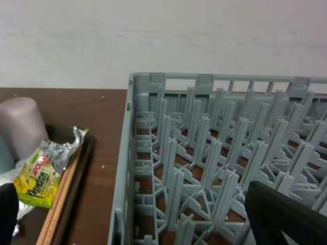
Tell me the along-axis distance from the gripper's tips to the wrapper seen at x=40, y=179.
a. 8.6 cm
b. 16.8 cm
b
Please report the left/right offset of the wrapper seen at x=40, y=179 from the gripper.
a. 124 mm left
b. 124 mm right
a
